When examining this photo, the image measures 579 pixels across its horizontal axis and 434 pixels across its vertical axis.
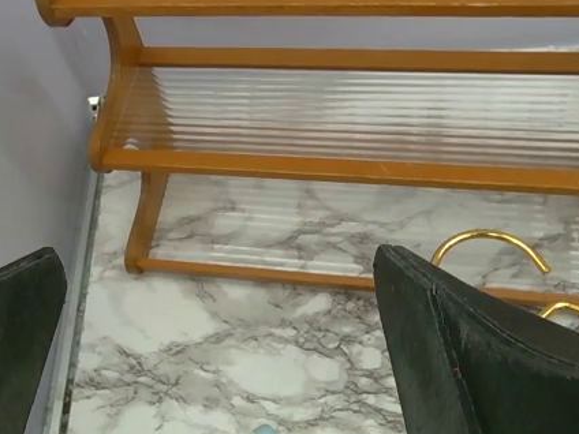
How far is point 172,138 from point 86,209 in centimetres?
14.2

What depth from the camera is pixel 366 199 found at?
1.984 feet

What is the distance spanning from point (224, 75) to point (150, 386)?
31.3 cm

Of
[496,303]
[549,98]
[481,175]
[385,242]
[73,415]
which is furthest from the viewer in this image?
[549,98]

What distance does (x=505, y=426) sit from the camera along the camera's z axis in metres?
0.083

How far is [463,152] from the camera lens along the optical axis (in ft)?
2.051

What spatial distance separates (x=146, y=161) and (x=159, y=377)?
216mm

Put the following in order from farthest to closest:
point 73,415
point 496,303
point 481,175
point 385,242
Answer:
point 385,242
point 73,415
point 481,175
point 496,303

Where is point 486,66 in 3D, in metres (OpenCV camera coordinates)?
(0.175, -0.135, 0.486)

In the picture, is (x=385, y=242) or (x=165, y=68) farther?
(x=385, y=242)

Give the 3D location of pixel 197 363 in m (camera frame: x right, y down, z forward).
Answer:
(-0.091, 0.144, 0.527)

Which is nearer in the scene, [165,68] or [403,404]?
[403,404]

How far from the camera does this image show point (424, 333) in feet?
0.379

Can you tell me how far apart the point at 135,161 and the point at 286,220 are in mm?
198

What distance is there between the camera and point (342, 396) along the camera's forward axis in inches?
19.93

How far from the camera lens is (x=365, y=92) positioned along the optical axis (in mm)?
679

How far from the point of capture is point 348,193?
0.610 m

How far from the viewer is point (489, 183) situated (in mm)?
422

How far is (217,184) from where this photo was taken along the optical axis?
0.627 metres

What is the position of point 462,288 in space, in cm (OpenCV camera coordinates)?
(3.4, 1.4, 11.0)

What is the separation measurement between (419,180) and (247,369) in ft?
0.801

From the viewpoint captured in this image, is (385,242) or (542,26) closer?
(385,242)

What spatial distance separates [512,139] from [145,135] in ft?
1.351
